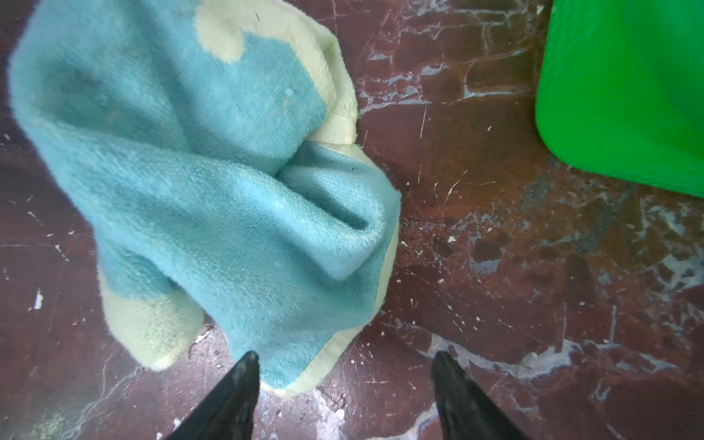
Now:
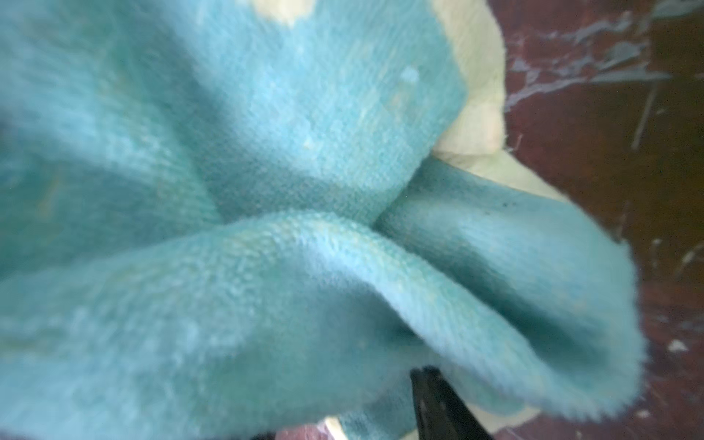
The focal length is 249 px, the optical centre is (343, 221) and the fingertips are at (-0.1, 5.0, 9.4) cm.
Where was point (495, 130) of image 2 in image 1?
[350, 131]
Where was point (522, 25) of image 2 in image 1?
[363, 74]
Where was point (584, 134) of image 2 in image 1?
[397, 130]
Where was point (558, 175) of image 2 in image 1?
[387, 151]
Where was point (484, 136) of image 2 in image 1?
[344, 133]
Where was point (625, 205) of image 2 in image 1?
[419, 166]
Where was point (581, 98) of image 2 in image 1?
[394, 112]
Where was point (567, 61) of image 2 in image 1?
[386, 93]
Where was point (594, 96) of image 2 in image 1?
[400, 111]
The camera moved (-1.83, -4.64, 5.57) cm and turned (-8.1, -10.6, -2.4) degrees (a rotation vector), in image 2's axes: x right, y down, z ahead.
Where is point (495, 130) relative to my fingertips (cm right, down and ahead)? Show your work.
Same point in image 1: (350, 131)
Lens distortion: small
With the camera's turn undone = (350, 131) rotated by (8.1, 10.6, 2.4) degrees = (404, 87)
Shift in x = 404 - 495 = -91 px
Pixels from centre = 404 - 343 = 61 px
Depth = (focal length × move right - pixels from centre × move ahead) / shift = (249 × (-1.83) - 61 × 5.57) / (-91) = (-455.67 - 339.77) / (-91) = -795.44 / (-91) = 8.7 cm
Right of the camera ≈ 5.4 cm
Down from the camera ≈ -3.0 cm
From the fingertips = (right, down, depth) - fingertips = (5.4, -3.0, 8.7) - (-0.1, 5.0, 9.4) = (5.5, -8.0, -0.7) cm
Between the fingers? no
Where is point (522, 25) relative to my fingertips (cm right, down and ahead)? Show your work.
Same point in image 1: (363, 74)
Lens distortion: small
With the camera's turn undone = (363, 74) rotated by (8.1, 10.6, 2.4) degrees = (423, 17)
Shift in x = 423 - 522 = -99 px
Pixels from centre = 423 - 343 = 80 px
Depth = (focal length × move right - pixels from centre × move ahead) / shift = (249 × (-1.83) - 80 × 5.57) / (-99) = (-455.67 - 445.6) / (-99) = -901.27 / (-99) = 9.1 cm
Right of the camera ≈ 6.6 cm
Down from the camera ≈ -6.7 cm
From the fingertips = (right, down, depth) - fingertips = (6.6, -6.7, 9.1) - (-0.1, 5.0, 9.4) = (6.7, -11.7, -0.3) cm
Between the fingers? no
